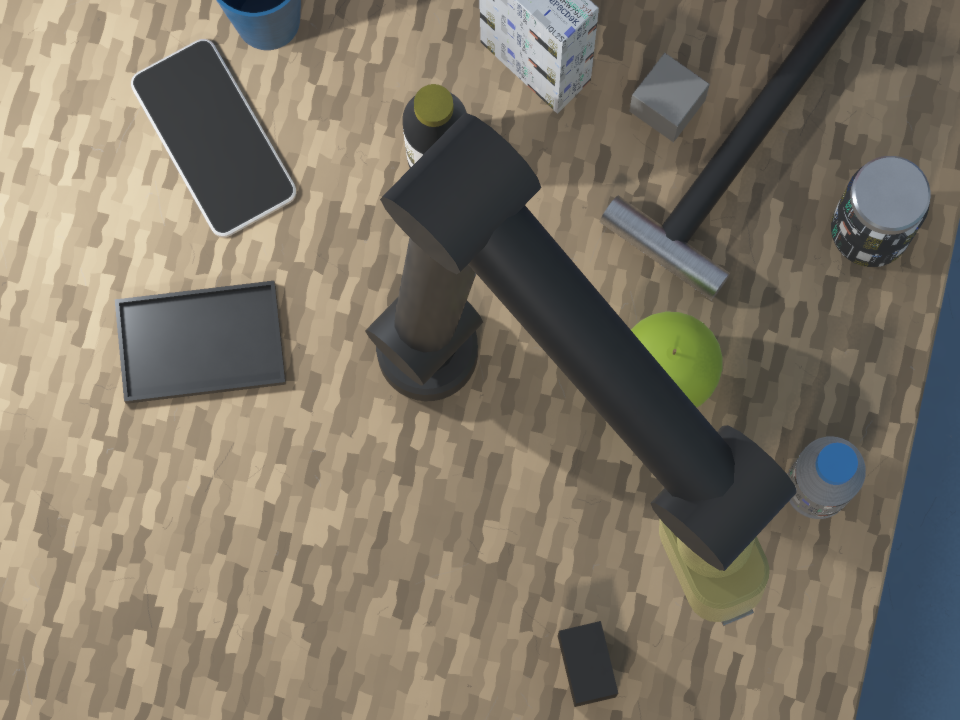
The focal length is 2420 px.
[request] What's the camera's distance to the block seen at (x=587, y=664)?
A. 1.17 meters
B. 1.85 meters
C. 0.46 meters
D. 0.73 meters
[reply] B
[request] What's the camera's distance to the tray seen at (x=200, y=342)?
A. 0.65 meters
B. 1.95 meters
C. 1.35 meters
D. 0.94 meters
[reply] B
[request] What's the camera's distance to the bottle seen at (x=826, y=477)?
A. 2.92 meters
B. 1.81 meters
[reply] B
[request] What's the camera's distance to point (x=439, y=177)?
A. 1.33 meters
B. 2.81 meters
[reply] A
[request] What's the camera's distance to the jar seen at (x=880, y=211)?
A. 1.85 meters
B. 3.68 meters
[reply] A
